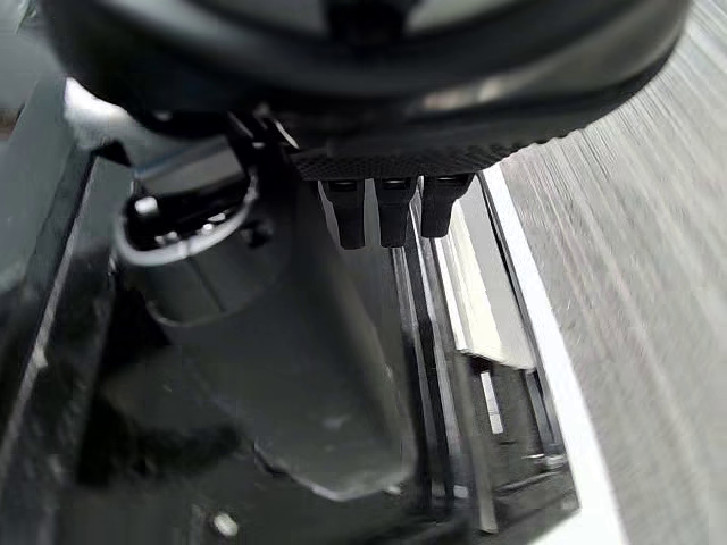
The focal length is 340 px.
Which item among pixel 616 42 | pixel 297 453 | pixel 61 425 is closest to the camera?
pixel 616 42

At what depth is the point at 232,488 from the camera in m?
0.14

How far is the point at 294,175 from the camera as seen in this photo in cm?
5.8

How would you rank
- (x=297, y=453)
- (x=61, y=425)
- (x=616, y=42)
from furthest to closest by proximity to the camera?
(x=61, y=425), (x=297, y=453), (x=616, y=42)

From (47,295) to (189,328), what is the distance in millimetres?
104

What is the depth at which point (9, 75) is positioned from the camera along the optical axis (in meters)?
0.13

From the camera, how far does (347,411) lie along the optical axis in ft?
0.24

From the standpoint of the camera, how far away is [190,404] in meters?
0.14

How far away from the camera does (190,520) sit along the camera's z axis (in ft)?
0.42

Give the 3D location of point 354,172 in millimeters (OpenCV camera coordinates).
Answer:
(-3, -26, 85)

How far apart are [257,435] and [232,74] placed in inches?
2.58

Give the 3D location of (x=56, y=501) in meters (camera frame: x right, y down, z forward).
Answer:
(-0.097, 0.070, 0.105)

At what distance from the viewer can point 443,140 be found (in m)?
0.06

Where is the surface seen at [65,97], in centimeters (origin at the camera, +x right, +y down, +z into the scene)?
(-12.2, -7.2, 13.7)

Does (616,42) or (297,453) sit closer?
(616,42)

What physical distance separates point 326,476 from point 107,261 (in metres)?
0.12

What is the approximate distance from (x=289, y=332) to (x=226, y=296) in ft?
0.04

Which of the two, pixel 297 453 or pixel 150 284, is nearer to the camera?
pixel 150 284

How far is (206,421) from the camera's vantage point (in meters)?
0.14

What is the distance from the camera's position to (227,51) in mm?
40

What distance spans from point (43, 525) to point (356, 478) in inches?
3.91

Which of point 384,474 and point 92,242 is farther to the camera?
point 92,242
